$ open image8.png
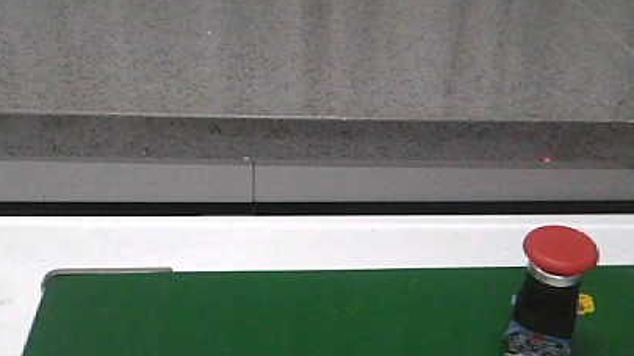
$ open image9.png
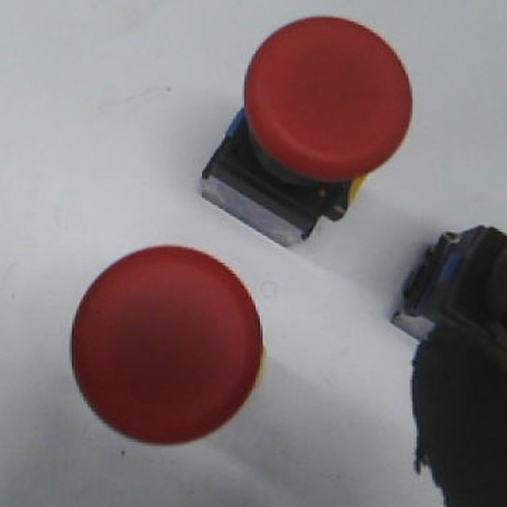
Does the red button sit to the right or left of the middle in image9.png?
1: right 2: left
2
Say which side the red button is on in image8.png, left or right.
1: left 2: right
2
